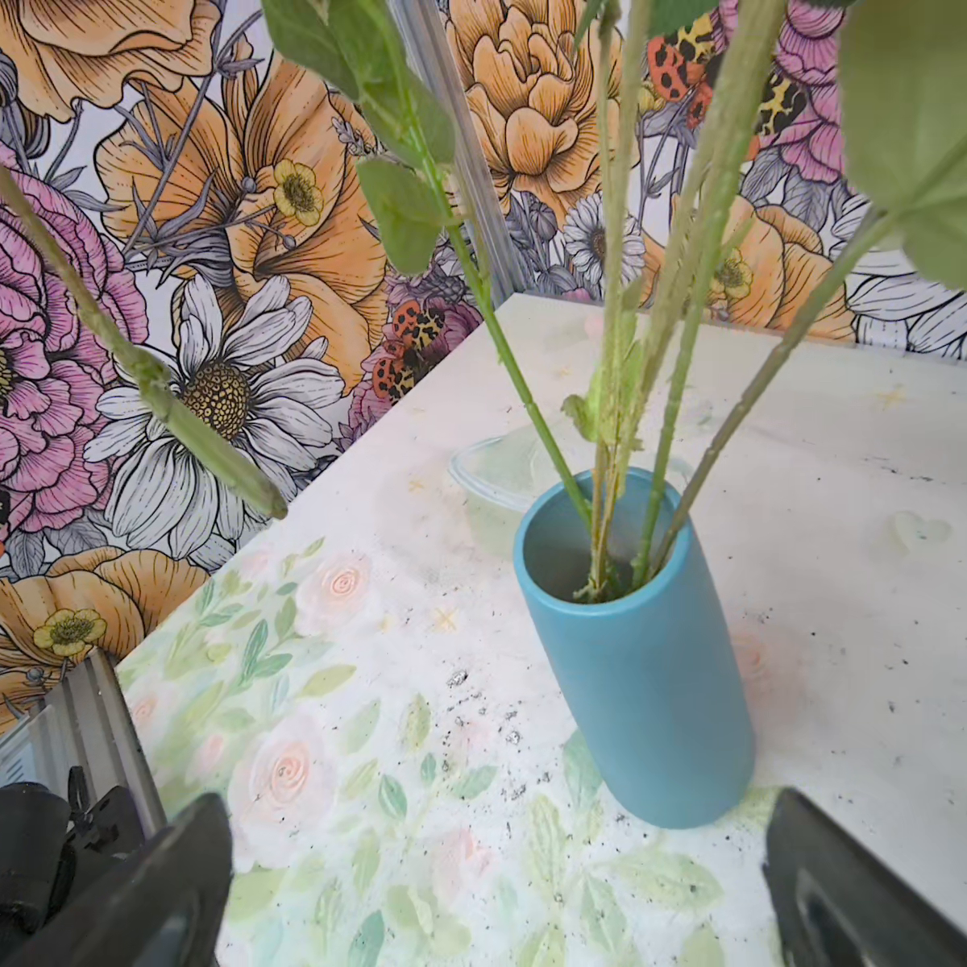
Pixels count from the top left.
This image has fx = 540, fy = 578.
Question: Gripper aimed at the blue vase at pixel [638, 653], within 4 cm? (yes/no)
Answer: no

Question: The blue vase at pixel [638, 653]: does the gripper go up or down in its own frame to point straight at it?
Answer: Move down.

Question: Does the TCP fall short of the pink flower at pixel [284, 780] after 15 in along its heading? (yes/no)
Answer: no

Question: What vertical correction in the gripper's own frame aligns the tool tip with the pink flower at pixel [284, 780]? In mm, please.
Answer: Go 301 mm down.

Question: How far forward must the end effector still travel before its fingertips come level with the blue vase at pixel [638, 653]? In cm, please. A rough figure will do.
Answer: 10 cm more.

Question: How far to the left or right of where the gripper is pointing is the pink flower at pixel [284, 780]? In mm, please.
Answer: Estimate: 173 mm to the left.

